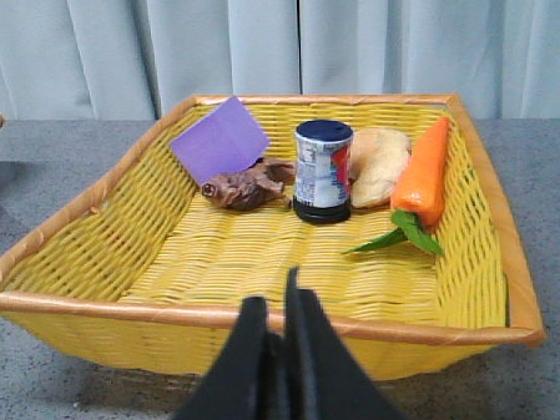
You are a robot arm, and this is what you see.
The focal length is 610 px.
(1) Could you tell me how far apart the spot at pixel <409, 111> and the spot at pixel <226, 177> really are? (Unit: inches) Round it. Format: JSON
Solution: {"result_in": 8}
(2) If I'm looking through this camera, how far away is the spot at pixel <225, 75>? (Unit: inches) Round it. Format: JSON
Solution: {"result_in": 31}
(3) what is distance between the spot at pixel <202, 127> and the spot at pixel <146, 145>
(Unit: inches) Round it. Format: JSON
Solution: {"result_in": 2}
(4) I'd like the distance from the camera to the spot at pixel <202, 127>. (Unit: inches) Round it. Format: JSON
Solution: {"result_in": 21}
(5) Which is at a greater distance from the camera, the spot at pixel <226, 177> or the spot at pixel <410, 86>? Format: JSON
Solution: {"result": "spot at pixel <410, 86>"}
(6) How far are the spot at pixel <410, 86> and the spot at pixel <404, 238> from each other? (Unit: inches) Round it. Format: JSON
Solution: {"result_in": 13}
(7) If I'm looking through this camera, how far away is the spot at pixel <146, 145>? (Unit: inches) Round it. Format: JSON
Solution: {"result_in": 22}
